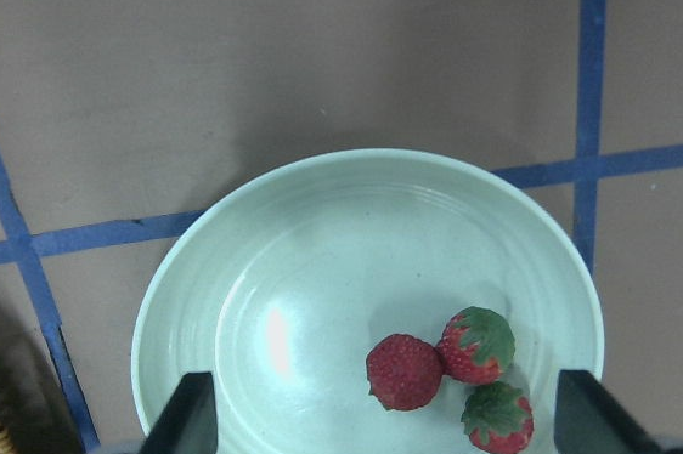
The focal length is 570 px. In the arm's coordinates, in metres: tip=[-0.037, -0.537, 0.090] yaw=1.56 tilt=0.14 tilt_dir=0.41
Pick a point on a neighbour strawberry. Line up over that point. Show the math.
Neighbour strawberry: at (475, 346)
Spot straight below the gripper: (363, 271)
Error right in the picture ~ 0.044 m
Error up in the picture ~ -0.026 m
Picture right, in the arm's axes = (cos(yaw), sin(yaw)) = (cos(1.56), sin(1.56)) = (0.011, 1.000)
Picture up, in the arm's axes = (-sin(yaw), cos(yaw)) = (-1.000, 0.011)
Move = error right * picture right + error up * picture up = 0.044 * (0.011, 1.000) + (-0.026) * (-1.000, 0.011) = (0.026, 0.044) m
Target = tip + move = (-0.037, -0.537) + (0.026, 0.044) = (-0.011, -0.493) m
Distance to move = sqrt(0.026**2 + 0.044**2) = 0.051 m
Lined up before moving (within 0.02 m)? 0.051 >= 0.02, so no
